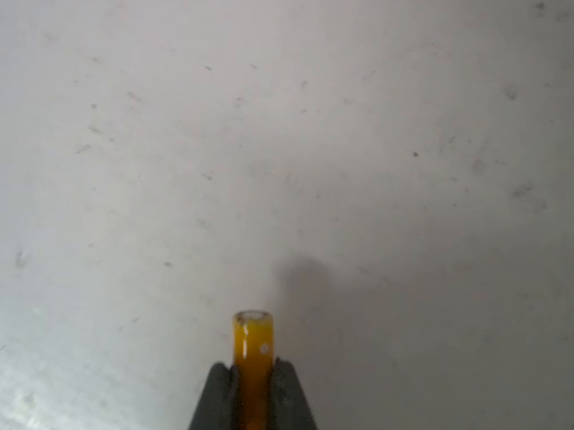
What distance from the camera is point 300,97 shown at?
0.116 m

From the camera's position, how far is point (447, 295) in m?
0.121

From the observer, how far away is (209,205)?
0.375ft

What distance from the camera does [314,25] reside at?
0.382ft

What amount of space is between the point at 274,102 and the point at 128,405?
0.094 metres

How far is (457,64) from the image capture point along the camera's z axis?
121mm

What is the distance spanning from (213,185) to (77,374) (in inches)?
2.56

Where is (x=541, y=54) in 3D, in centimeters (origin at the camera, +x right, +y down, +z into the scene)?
(8.0, -4.8, 12.3)

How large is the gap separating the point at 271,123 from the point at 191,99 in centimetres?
2.6

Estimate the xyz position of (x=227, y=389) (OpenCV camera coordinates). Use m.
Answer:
(-0.013, 0.035, 0.087)

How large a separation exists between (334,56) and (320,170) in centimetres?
3.4

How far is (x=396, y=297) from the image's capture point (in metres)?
0.120

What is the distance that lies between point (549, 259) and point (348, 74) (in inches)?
3.10

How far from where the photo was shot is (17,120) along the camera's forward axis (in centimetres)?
10.9

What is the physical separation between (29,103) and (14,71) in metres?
0.011

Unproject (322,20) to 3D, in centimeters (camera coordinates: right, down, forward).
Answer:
(1.1, -5.8, 11.7)

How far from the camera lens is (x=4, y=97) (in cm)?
10.8

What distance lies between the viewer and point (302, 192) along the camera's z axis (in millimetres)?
117
